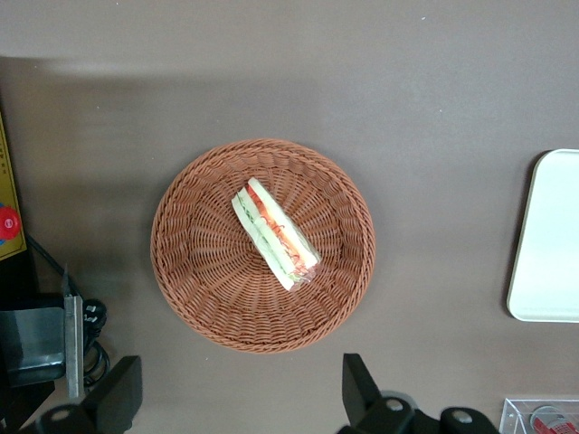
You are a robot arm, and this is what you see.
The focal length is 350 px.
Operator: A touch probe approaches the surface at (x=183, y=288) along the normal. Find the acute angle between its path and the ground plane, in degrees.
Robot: 31°
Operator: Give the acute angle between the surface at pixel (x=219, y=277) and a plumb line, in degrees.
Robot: 87°
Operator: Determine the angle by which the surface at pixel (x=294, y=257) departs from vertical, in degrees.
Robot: 56°
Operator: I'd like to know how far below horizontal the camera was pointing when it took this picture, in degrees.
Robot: 78°
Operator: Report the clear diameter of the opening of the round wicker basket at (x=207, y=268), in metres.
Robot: 0.273 meters
